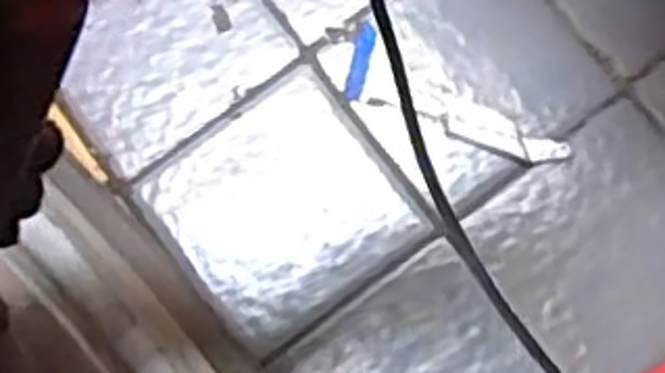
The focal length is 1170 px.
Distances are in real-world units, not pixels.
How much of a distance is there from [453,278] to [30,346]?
26.7 cm

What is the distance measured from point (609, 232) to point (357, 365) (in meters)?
0.18

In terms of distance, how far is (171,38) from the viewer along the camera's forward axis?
2.678 ft

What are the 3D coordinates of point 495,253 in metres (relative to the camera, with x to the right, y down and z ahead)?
(0.105, 0.043, 0.749)

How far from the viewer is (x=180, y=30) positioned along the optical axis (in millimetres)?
818

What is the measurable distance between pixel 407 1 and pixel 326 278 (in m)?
0.20

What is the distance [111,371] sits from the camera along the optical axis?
0.63 metres

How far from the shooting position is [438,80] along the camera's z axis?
2.564 ft

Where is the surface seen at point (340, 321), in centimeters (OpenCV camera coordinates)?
(0.6, 8.8, 75.6)

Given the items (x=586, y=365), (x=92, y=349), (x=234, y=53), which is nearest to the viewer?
(x=92, y=349)

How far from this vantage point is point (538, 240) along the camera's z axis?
29.43 inches

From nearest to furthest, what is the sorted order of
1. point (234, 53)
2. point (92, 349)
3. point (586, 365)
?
1. point (92, 349)
2. point (586, 365)
3. point (234, 53)

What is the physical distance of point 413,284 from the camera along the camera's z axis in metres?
0.75

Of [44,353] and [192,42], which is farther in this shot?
[192,42]

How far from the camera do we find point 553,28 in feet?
2.58

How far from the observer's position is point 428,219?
75.7 cm

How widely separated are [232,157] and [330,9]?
4.79 inches

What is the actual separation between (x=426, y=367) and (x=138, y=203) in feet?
0.73

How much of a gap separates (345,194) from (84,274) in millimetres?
195

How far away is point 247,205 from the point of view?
783 millimetres

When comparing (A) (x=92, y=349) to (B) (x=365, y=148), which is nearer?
(A) (x=92, y=349)

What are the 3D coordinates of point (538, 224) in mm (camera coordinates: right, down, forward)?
(134, 24, 750)

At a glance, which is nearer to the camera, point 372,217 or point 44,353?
point 44,353
